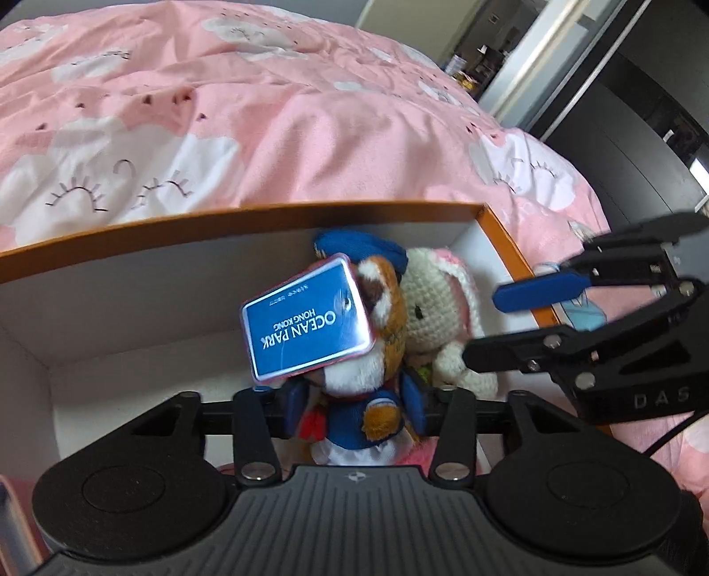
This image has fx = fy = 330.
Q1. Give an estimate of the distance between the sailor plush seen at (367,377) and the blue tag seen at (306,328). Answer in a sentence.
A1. The estimated distance from the blue tag seen at (306,328) to the sailor plush seen at (367,377) is 3.1 centimetres.

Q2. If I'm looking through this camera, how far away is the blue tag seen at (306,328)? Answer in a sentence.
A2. From where the picture was taken, the blue tag seen at (306,328) is about 12.6 centimetres away.

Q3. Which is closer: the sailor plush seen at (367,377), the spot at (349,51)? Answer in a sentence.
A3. Comparing the sailor plush seen at (367,377) and the spot at (349,51), the smaller distance from the camera belongs to the sailor plush seen at (367,377).

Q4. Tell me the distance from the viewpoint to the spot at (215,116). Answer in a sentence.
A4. Seen from the camera, the spot at (215,116) lies at a depth of 27.1 centimetres.

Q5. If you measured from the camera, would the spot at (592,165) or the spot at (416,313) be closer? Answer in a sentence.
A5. Comparing how far the spot at (592,165) and the spot at (416,313) are from the camera, the nearer is the spot at (416,313).

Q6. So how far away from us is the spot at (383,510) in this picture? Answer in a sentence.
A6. Along the camera's viewing axis, the spot at (383,510) is 5.0 centimetres out.

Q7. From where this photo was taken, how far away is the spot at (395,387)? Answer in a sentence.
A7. In this image, the depth of the spot at (395,387) is roughly 13.9 centimetres.

